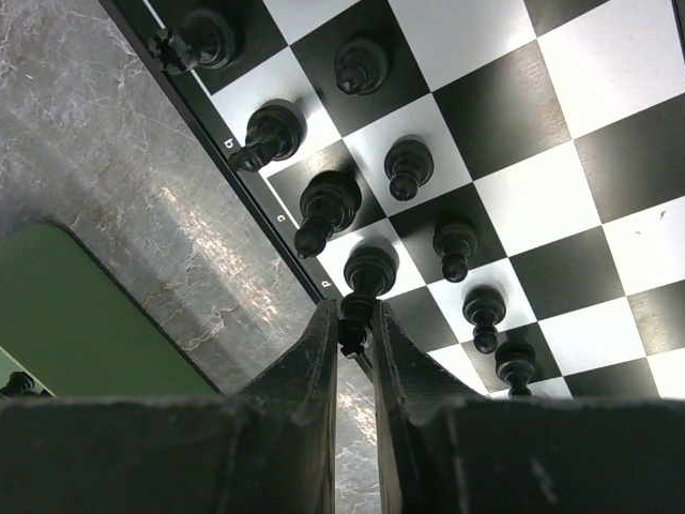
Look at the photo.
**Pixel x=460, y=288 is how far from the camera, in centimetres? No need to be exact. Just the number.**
17

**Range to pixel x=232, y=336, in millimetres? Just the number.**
235

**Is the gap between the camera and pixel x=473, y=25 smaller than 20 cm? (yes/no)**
Yes

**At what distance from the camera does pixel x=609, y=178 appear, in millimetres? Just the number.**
138

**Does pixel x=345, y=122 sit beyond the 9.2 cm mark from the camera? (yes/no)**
Yes

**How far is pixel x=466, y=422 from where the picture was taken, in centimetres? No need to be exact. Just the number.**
3

